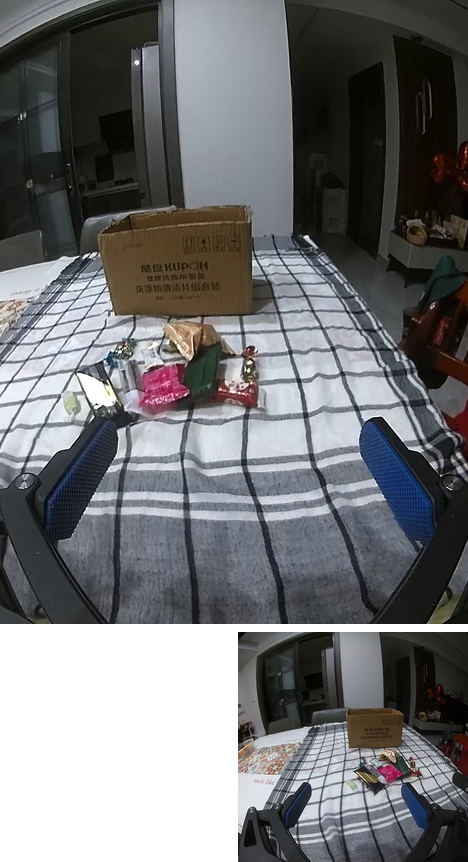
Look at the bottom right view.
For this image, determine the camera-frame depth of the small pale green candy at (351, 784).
288 millimetres.

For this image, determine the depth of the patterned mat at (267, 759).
457 millimetres.

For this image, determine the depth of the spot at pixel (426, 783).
264 millimetres.

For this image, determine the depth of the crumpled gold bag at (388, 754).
358 millimetres.

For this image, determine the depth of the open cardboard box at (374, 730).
421 millimetres.

